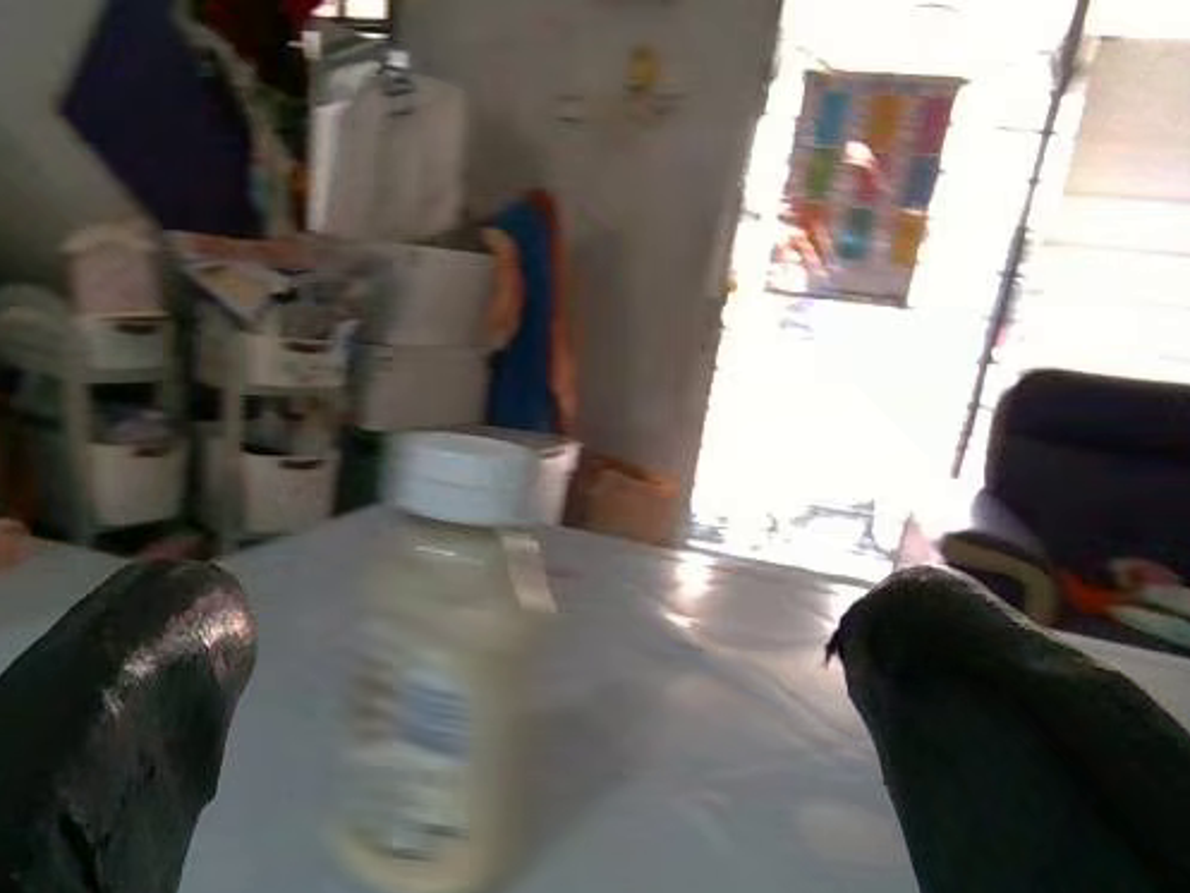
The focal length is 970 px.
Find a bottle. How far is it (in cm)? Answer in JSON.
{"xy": [456, 597], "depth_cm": 25.4}
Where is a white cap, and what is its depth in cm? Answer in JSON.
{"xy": [472, 480], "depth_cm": 25.1}
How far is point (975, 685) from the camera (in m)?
0.08
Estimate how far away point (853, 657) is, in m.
0.10
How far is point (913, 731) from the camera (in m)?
0.09
